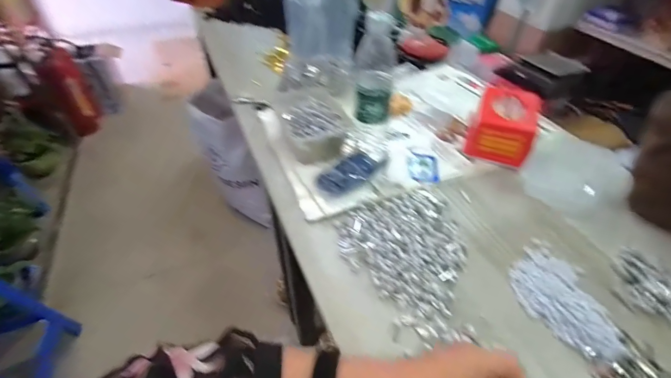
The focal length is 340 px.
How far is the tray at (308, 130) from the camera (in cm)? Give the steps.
Edge pixels: (280, 123), (352, 123)
Physical size: about 13.3 cm
Apparent size = 352 - 280 = 72 px
Depth = focal length * physical size / apparent size = 340 * 13.3 / 72 = 62.8 cm
